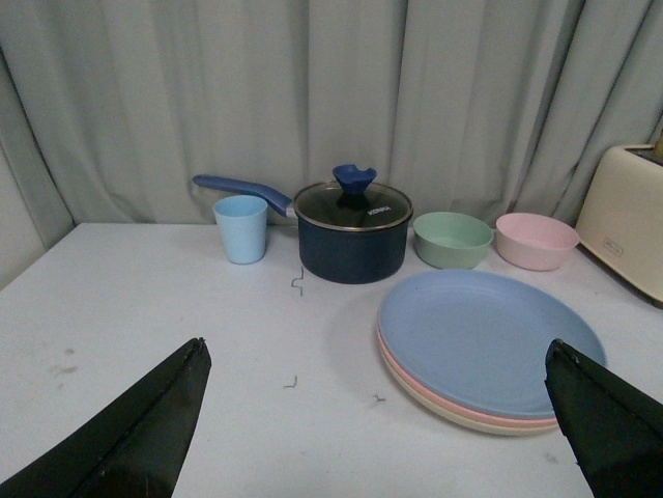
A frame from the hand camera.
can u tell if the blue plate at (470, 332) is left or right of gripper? right
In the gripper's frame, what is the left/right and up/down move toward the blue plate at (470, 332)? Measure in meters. right 0.153 m, down 0.247 m
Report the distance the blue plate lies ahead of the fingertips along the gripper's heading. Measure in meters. approximately 0.291 m
